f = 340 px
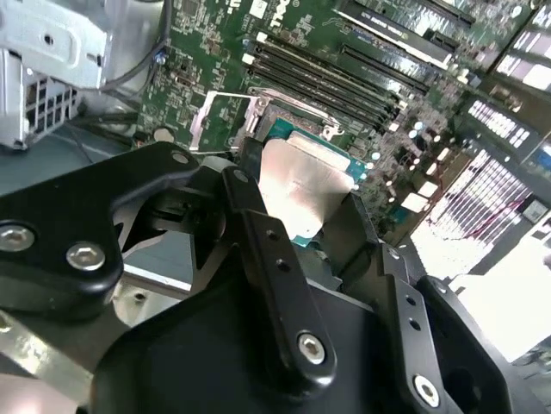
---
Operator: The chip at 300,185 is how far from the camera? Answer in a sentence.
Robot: Seen from the camera, the chip at 300,185 lies at a depth of 0.147 m.
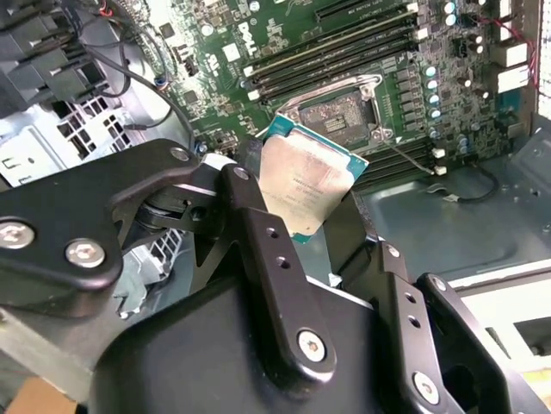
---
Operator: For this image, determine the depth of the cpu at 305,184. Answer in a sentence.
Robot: In this image, the depth of the cpu at 305,184 is roughly 0.147 m.
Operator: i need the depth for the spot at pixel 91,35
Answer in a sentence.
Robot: Along the camera's viewing axis, the spot at pixel 91,35 is 0.291 m out.
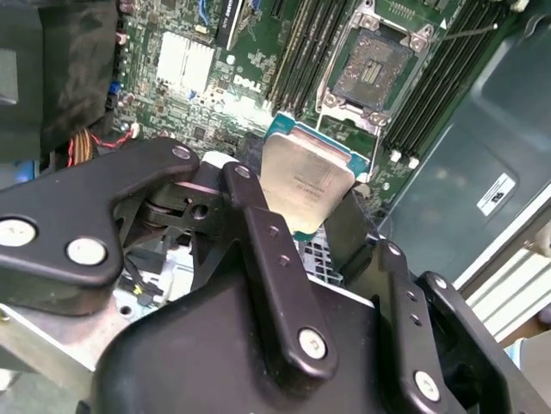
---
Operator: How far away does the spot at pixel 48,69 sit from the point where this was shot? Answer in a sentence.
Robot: Relative to the camera, the spot at pixel 48,69 sits at a depth of 0.206 m.
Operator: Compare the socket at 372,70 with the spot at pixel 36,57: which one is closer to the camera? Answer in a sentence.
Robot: Between the spot at pixel 36,57 and the socket at 372,70, the nearer to the camera turns out to be the spot at pixel 36,57.
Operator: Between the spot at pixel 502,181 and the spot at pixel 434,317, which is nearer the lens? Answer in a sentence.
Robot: In the depth comparison of the spot at pixel 434,317 and the spot at pixel 502,181, the closer one is the spot at pixel 434,317.
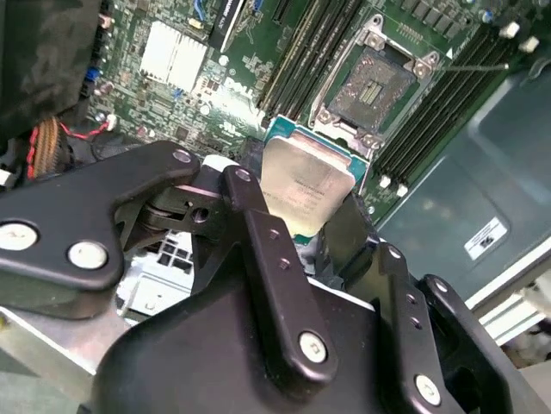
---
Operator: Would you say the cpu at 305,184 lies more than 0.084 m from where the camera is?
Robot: Yes
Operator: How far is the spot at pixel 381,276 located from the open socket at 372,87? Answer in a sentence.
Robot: Between the spot at pixel 381,276 and the open socket at 372,87, the distance is 0.226 m.
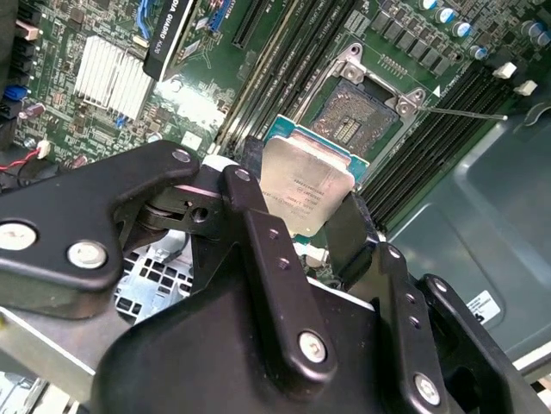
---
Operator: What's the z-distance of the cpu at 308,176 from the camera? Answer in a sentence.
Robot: The range from the camera to the cpu at 308,176 is 0.145 m.
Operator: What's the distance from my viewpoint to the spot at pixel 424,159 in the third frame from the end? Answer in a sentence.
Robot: The distance between the lens and the spot at pixel 424,159 in the third frame from the end is 0.346 m.
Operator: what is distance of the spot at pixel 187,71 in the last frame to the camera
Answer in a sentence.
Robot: The z-distance from the camera to the spot at pixel 187,71 in the last frame is 0.233 m.
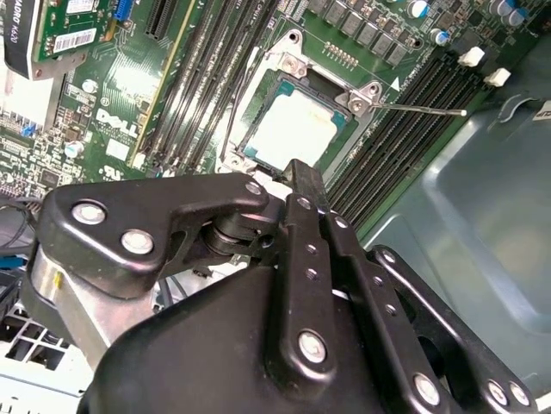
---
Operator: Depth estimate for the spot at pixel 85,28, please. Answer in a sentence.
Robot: The spot at pixel 85,28 is at a depth of 0.150 m.
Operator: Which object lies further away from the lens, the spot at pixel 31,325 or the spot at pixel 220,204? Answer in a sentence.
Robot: Comparing how far the spot at pixel 31,325 and the spot at pixel 220,204 are from the camera, the farther is the spot at pixel 31,325.
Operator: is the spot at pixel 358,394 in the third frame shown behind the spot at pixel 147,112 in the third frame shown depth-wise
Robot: No
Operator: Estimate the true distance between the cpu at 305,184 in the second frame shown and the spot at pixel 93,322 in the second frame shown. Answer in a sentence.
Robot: The straight-line distance between the cpu at 305,184 in the second frame shown and the spot at pixel 93,322 in the second frame shown is 0.102 m.
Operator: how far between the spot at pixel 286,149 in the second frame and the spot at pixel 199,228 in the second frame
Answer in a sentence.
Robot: The 3D distance between the spot at pixel 286,149 in the second frame and the spot at pixel 199,228 in the second frame comes to 0.052 m.
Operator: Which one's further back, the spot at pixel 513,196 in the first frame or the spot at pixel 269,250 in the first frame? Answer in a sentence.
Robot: Given the spot at pixel 513,196 in the first frame and the spot at pixel 269,250 in the first frame, the farther one from the lens is the spot at pixel 513,196 in the first frame.
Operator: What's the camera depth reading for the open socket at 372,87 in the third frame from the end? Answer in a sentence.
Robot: Judging by eye, the open socket at 372,87 in the third frame from the end is 0.287 m from the camera.
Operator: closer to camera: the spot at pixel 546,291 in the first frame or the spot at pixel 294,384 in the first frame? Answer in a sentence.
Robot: Looking at the spot at pixel 546,291 in the first frame and the spot at pixel 294,384 in the first frame, the camera sits closer to the spot at pixel 294,384 in the first frame.
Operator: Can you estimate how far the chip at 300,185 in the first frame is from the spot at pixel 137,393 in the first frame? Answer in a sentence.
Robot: The chip at 300,185 in the first frame lies at a distance from the spot at pixel 137,393 in the first frame of about 0.108 m.
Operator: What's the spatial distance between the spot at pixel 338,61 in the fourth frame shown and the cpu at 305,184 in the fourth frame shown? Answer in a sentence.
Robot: As the crow flies, the spot at pixel 338,61 in the fourth frame shown to the cpu at 305,184 in the fourth frame shown is 0.173 m.
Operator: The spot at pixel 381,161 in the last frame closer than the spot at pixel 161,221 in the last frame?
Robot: No
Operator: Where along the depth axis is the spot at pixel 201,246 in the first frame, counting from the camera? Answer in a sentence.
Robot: The camera is separated from the spot at pixel 201,246 in the first frame by 0.107 m.
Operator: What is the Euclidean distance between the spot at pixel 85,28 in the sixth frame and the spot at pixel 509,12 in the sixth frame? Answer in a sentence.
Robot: The spot at pixel 509,12 in the sixth frame lies at a distance from the spot at pixel 85,28 in the sixth frame of about 0.208 m.
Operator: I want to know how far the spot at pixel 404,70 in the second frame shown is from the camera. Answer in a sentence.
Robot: From where the picture was taken, the spot at pixel 404,70 in the second frame shown is about 0.301 m away.
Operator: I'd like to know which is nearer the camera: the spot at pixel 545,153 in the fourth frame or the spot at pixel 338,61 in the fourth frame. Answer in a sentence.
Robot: Comparing the spot at pixel 545,153 in the fourth frame and the spot at pixel 338,61 in the fourth frame, the smaller distance from the camera belongs to the spot at pixel 545,153 in the fourth frame.
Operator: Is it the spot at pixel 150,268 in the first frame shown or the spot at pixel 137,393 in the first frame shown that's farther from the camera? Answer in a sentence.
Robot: Looking at the spot at pixel 150,268 in the first frame shown and the spot at pixel 137,393 in the first frame shown, the one further back is the spot at pixel 150,268 in the first frame shown.
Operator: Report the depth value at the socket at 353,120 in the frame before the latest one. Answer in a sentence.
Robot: From where the picture was taken, the socket at 353,120 in the frame before the latest one is about 0.249 m away.
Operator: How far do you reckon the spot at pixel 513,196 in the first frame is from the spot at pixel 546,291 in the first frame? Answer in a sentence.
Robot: The direct distance between the spot at pixel 513,196 in the first frame and the spot at pixel 546,291 in the first frame works out to 0.341 m.
